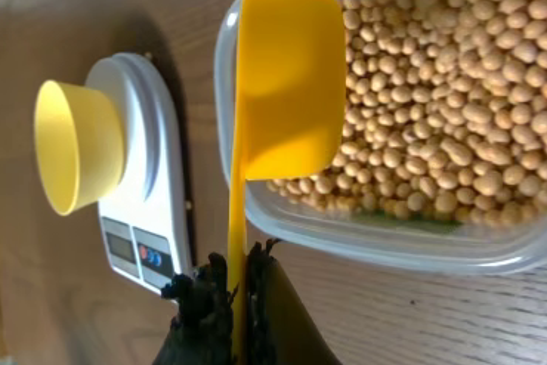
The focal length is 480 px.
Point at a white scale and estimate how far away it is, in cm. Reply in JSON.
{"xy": [144, 222], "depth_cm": 43.2}
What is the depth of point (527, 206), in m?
0.153
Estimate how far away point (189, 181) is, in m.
0.408
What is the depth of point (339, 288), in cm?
28.6
